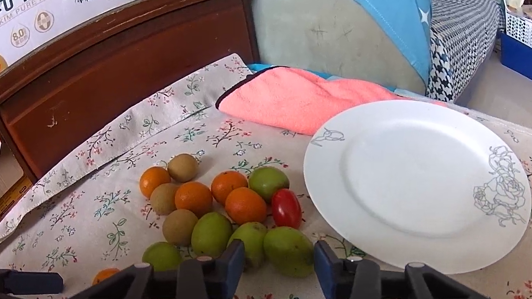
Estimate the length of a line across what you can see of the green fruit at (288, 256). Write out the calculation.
True size ≈ 3.1 cm
Edges: (288, 227), (288, 276)
Size in the image = 276 - 227 = 49 px
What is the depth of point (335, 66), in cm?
43.6
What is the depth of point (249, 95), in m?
0.338
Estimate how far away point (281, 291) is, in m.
0.172
